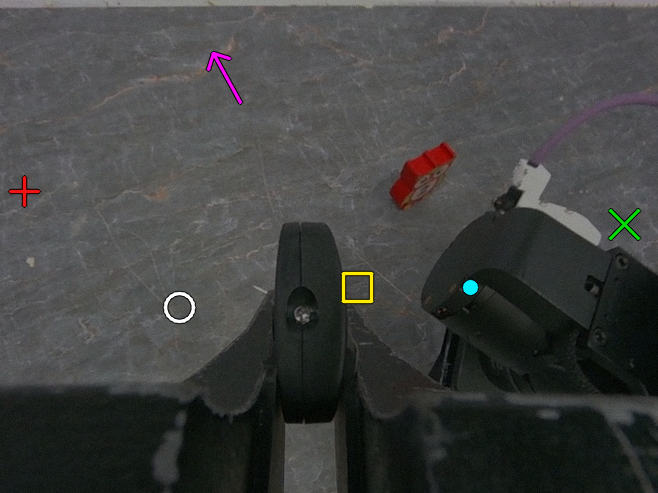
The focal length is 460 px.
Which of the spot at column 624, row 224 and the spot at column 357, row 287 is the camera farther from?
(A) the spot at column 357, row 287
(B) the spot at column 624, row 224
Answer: B
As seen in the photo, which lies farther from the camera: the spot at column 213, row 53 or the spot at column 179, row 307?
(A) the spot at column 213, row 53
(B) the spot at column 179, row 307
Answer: A
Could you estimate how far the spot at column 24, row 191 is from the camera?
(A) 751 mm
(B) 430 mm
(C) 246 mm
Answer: B
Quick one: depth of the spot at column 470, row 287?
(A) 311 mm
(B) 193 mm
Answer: B
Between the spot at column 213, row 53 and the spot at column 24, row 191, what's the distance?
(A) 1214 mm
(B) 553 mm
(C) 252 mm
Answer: C
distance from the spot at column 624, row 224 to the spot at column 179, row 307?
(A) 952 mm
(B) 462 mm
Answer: B
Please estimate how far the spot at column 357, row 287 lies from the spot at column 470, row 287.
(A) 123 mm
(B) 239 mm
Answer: B
